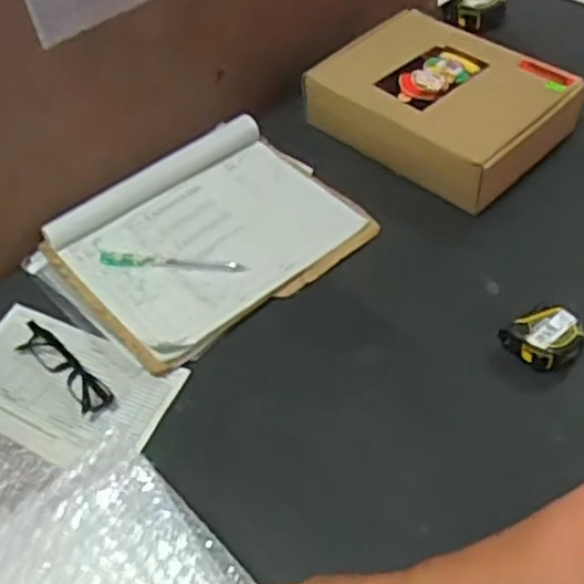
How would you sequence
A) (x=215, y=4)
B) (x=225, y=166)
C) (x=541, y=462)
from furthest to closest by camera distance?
(x=225, y=166) > (x=215, y=4) > (x=541, y=462)

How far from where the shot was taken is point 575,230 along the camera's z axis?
815 millimetres

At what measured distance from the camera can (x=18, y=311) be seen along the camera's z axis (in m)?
0.782

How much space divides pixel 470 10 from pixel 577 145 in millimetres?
280

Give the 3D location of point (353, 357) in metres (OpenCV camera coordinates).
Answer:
(0.058, 0.062, 0.721)

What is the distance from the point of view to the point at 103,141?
844 millimetres

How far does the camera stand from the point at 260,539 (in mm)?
622

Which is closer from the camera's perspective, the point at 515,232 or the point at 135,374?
the point at 135,374

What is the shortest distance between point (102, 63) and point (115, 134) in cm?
9.0

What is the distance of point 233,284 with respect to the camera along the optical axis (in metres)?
0.785

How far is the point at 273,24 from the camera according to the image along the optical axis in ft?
2.855

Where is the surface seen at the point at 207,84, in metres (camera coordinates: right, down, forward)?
(-0.098, -0.240, 0.868)

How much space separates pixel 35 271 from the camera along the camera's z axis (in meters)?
0.830

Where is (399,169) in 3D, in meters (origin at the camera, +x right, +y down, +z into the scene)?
(0.127, -0.144, 0.889)

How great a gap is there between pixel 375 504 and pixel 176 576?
20.0cm

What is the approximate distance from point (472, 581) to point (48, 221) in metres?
0.598

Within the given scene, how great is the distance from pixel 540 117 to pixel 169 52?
415 mm

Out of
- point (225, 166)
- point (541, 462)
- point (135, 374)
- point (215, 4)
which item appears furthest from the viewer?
point (225, 166)

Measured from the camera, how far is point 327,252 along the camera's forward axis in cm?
80.7

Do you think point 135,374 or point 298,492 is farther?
point 135,374

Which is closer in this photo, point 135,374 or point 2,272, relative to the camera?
point 135,374

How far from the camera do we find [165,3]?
2.532ft

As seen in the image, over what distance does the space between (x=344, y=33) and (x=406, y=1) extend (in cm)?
15.1
